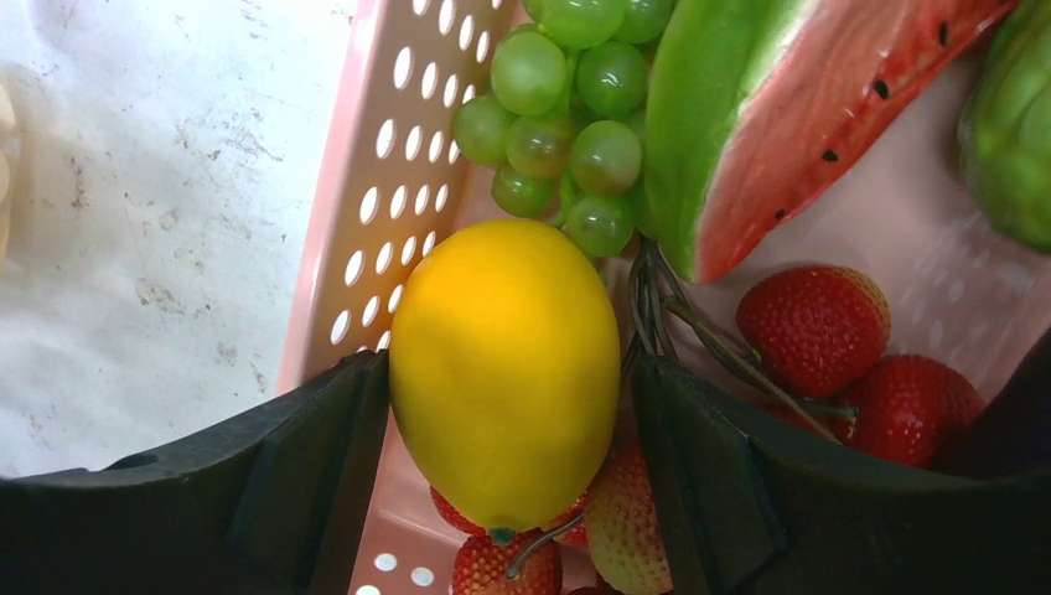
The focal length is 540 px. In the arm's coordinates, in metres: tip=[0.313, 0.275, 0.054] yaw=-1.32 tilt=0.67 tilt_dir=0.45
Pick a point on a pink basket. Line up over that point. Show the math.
Pink basket: pixel (895, 226)
Where the gripper would land: (510, 362)
Gap right in the image ~ 0.114 m
Gap up in the image ~ 0.037 m
Image right, in the arm's axes = (cos(yaw), sin(yaw)) = (cos(-1.32), sin(-1.32)) = (0.248, -0.969)
Image up, in the arm's axes = (-sin(yaw), cos(yaw)) = (0.969, 0.248)
Move = gap right * image right + gap up * image up = 0.114 * (0.248, -0.969) + 0.037 * (0.969, 0.248) = (0.064, -0.101) m
Goal = tip + move = (0.313, 0.275) + (0.064, -0.101) = (0.377, 0.174) m
Length of the move = sqrt(0.064**2 + (-0.101)**2) = 0.120 m
Lined up already (within 0.02 m)? 0.120 >= 0.02, so no
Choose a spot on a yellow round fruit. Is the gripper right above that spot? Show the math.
Yellow round fruit: pixel (505, 341)
Where the gripper would land: (510, 362)
Gap right in the image ~ 0.004 m
Gap up in the image ~ 0.015 m
Image right, in the arm's axes = (cos(yaw), sin(yaw)) = (cos(-1.32), sin(-1.32)) = (0.248, -0.969)
Image up, in the arm's axes = (-sin(yaw), cos(yaw)) = (0.969, 0.248)
Move = gap right * image right + gap up * image up = 0.004 * (0.248, -0.969) + 0.015 * (0.969, 0.248) = (0.016, 0.000) m
Goal = tip + move = (0.313, 0.275) + (0.016, 0.000) = (0.329, 0.275) m
Length of the move = sqrt(0.016**2 + 0.000**2) = 0.016 m
Lined up (within 0.02 m)? 0.016 < 0.02, so yes
